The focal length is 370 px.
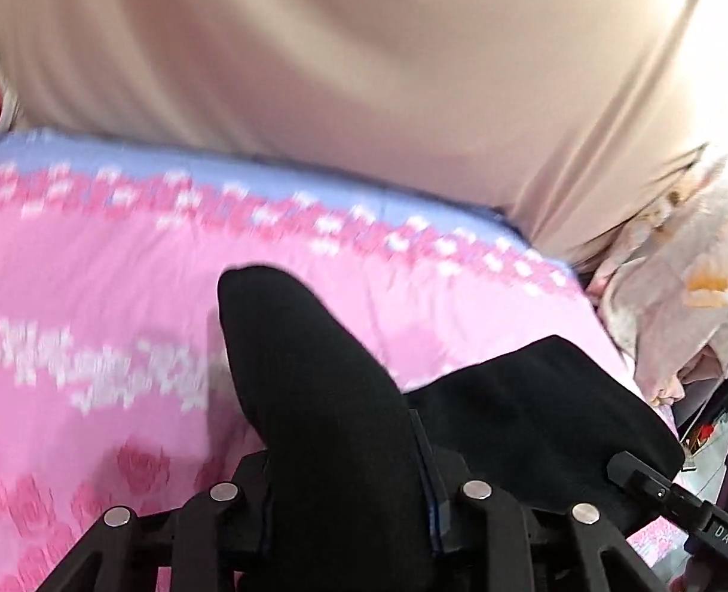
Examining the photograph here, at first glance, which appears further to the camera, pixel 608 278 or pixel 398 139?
pixel 608 278

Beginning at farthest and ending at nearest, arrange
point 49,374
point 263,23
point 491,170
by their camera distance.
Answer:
1. point 491,170
2. point 263,23
3. point 49,374

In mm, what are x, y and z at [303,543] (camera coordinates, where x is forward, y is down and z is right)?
(67, 55, -13)

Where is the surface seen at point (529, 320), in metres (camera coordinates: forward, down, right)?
(0.482, 0.031, 0.235)

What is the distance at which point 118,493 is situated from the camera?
0.527ft

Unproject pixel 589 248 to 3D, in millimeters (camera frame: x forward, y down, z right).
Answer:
(660, -108, 471)

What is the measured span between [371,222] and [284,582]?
50.6cm

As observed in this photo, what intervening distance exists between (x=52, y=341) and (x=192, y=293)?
13.6 centimetres

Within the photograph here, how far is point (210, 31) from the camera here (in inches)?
13.07

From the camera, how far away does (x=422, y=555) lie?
0.063m

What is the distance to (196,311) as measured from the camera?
0.293 m

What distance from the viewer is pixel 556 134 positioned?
478mm

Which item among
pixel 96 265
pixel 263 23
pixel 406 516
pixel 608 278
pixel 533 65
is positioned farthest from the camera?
pixel 608 278

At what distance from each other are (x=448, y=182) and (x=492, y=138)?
0.107 m

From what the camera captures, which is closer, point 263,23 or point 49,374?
point 49,374

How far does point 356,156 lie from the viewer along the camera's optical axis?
0.522m

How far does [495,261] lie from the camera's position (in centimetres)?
58.9

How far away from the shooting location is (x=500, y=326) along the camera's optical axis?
441 millimetres

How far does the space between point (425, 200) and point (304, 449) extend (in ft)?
2.041

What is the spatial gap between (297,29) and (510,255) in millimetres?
504

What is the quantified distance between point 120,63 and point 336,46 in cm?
29.6

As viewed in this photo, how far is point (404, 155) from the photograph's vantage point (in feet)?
1.696

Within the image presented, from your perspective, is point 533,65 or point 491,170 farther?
point 491,170
